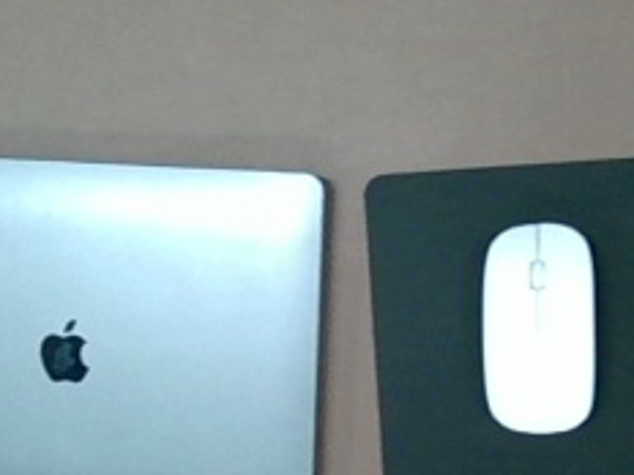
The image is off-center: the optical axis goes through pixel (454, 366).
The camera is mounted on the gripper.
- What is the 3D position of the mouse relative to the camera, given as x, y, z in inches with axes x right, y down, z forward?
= (1.8, -1.8, 22.2)
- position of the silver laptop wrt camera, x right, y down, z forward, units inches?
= (-8.6, -0.5, 24.2)
